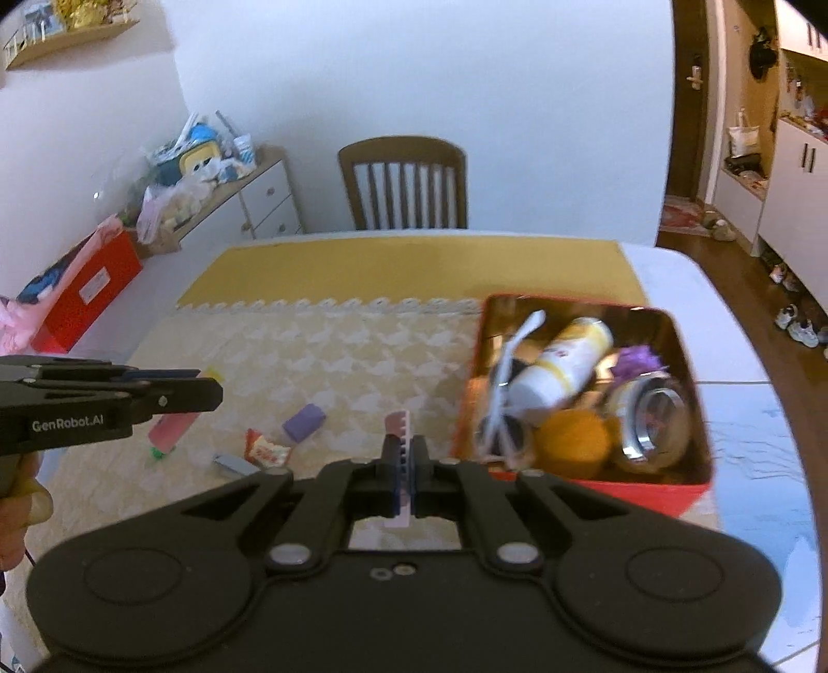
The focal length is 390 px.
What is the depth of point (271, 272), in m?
0.560
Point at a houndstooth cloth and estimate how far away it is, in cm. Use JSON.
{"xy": [337, 362], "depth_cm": 39.8}
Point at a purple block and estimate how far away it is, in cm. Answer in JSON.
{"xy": [304, 421], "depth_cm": 33.3}
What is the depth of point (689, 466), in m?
0.221
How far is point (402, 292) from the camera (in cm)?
46.9
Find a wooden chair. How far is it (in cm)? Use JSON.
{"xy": [403, 187], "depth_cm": 114.4}
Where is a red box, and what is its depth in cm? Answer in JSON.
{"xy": [664, 498], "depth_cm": 19.1}
